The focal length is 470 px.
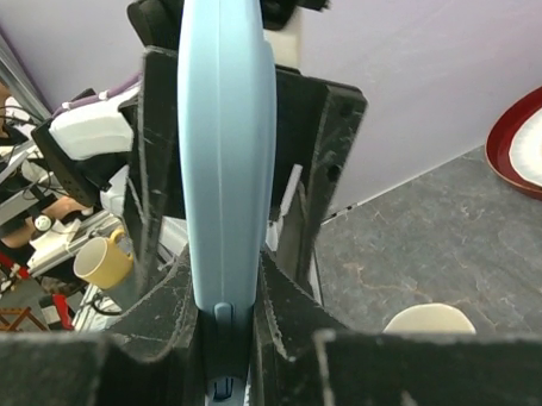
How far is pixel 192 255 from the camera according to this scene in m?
0.085

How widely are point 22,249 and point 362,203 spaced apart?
123.2 centimetres

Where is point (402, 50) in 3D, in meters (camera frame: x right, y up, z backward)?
(0.207, 0.243, -0.744)

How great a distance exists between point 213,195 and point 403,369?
0.157 feet

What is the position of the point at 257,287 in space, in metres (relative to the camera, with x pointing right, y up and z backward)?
(-0.003, -0.018, -0.100)

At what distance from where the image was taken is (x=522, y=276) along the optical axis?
53.6 centimetres

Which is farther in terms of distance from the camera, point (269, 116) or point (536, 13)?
point (536, 13)

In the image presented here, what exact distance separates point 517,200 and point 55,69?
728 millimetres

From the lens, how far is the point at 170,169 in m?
0.224

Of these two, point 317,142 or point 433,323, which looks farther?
point 433,323

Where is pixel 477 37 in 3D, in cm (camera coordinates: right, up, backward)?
(32.0, 25.8, -73.5)

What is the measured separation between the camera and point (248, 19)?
0.075m

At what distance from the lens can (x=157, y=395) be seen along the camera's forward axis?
0.045 metres

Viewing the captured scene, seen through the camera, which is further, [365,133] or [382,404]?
[365,133]

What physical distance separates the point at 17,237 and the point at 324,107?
152.9 cm

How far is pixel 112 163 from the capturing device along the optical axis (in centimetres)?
56.9

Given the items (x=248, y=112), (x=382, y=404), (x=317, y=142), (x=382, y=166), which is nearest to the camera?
(x=382, y=404)

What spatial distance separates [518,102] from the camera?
28.66 inches

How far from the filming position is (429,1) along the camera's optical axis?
0.707 meters

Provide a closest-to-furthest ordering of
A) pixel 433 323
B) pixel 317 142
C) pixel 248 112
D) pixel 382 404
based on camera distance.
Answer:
1. pixel 382 404
2. pixel 248 112
3. pixel 317 142
4. pixel 433 323

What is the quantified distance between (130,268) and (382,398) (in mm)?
891

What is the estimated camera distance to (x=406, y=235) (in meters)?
0.686

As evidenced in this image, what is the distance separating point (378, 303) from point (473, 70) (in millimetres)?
416
